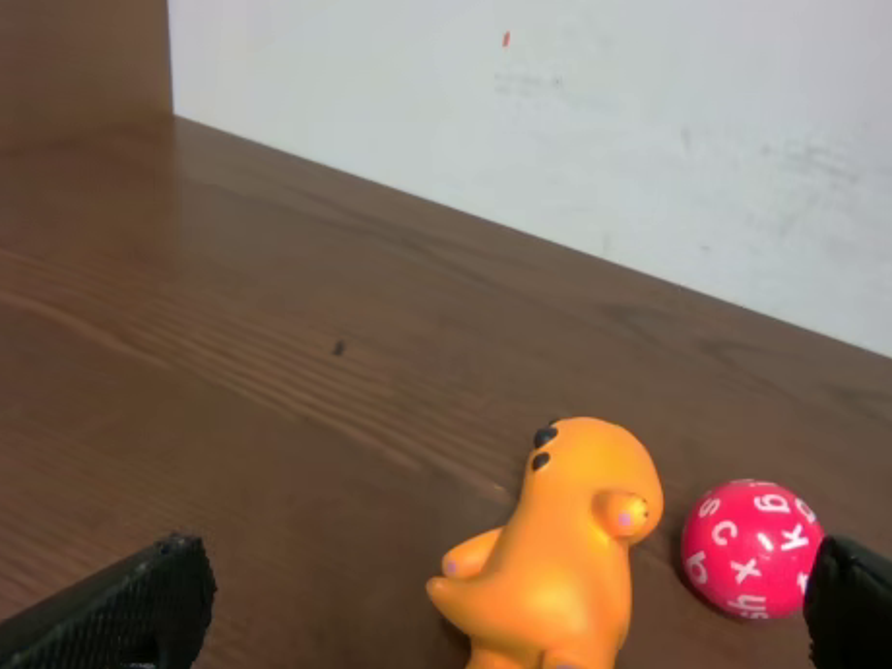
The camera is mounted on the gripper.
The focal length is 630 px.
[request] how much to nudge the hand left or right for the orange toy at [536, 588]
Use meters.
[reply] right by 0.013 m
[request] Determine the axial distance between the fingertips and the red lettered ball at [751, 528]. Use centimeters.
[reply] 14.8 cm
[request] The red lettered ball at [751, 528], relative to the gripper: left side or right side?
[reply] right
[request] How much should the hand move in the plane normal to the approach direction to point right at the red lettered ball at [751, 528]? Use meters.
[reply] right by 0.114 m and down by 0.125 m
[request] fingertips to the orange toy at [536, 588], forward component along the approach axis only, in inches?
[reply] 3.6 in
